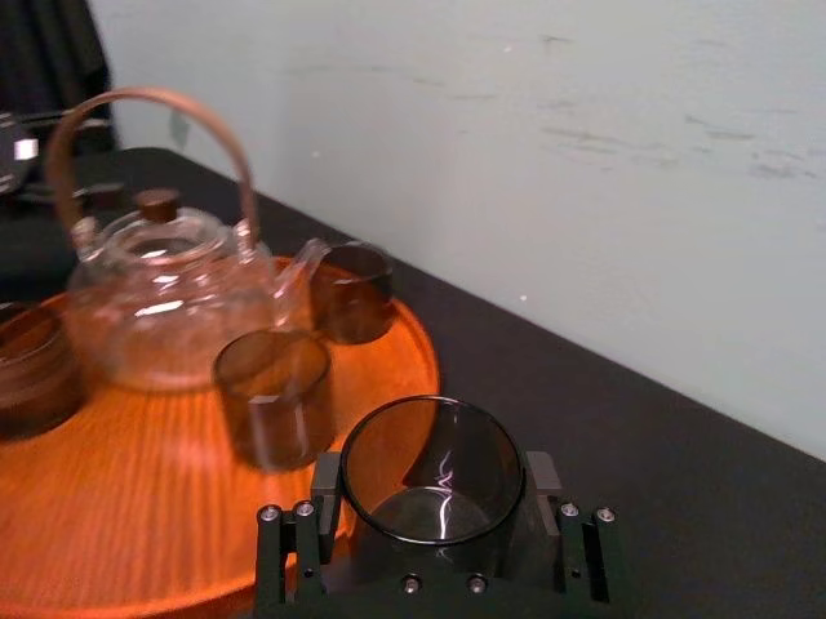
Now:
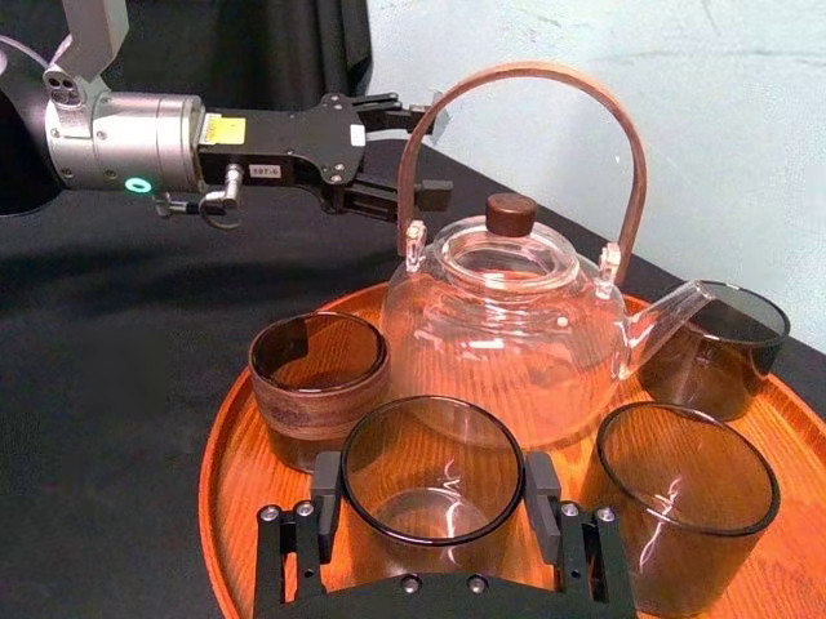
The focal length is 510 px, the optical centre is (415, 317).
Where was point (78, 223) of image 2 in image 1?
out of view
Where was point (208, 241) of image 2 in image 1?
out of view
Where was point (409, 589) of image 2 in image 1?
on the gripper
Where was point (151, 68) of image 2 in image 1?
out of view
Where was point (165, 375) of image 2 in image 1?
out of view
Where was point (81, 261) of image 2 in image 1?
out of view
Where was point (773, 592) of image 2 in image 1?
hidden
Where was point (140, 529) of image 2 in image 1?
out of view
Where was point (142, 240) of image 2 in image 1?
out of view
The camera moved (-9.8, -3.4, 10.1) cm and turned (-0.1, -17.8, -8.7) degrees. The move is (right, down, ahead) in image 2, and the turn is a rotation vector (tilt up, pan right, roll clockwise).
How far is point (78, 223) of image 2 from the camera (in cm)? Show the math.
Match in image 1: out of view, so can't triangulate
Estimated depth ≈ 54.7 cm
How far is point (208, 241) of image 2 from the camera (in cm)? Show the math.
Match in image 1: out of view, so can't triangulate
Estimated depth ≈ 51.6 cm
